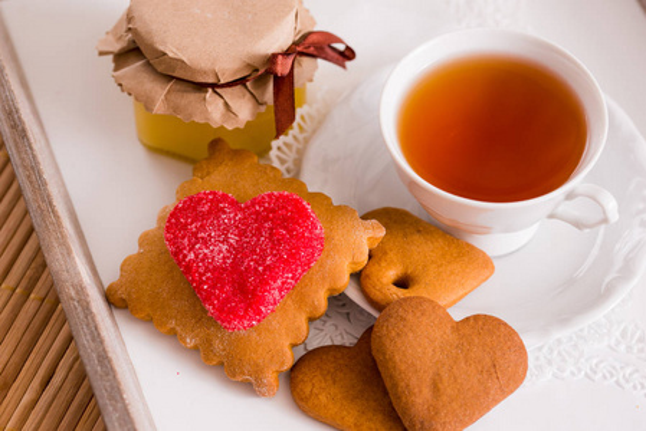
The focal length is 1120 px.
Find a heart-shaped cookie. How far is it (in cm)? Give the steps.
Location: (243, 252)
Endpoints: (171, 255), (323, 246)
Size in the image = √((323 - 171)² + (255 - 246)²) = 152 px
Physical size ≈ 5.7 cm
Depth = focal length · physical size / size in the image = 1120 · 5.7 / 152 = 42.0 cm
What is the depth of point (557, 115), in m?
0.45
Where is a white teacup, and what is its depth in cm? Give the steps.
Location: (515, 213)
Endpoints: (432, 40), (579, 227)
Size in the image = √((579 - 432)² + (227 - 40)²) = 238 px
Physical size ≈ 9.3 cm
Depth = focal length · physical size / size in the image = 1120 · 9.3 / 238 = 43.8 cm
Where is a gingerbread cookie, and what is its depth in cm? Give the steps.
Location: (259, 328)
Endpoints: (135, 316), (374, 221)
Size in the image = √((374 - 135)² + (316 - 221)²) = 257 px
Physical size ≈ 9.9 cm
Depth = focal length · physical size / size in the image = 1120 · 9.9 / 257 = 43.1 cm
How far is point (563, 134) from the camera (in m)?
0.45
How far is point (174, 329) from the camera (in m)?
0.43
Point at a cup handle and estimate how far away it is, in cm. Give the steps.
Location: (583, 217)
Endpoints: (548, 216), (616, 203)
Size in the image = √((616 - 548)² + (216 - 203)²) = 69 px
Physical size ≈ 2.6 cm
Depth = focal length · physical size / size in the image = 1120 · 2.6 / 69 = 42.2 cm
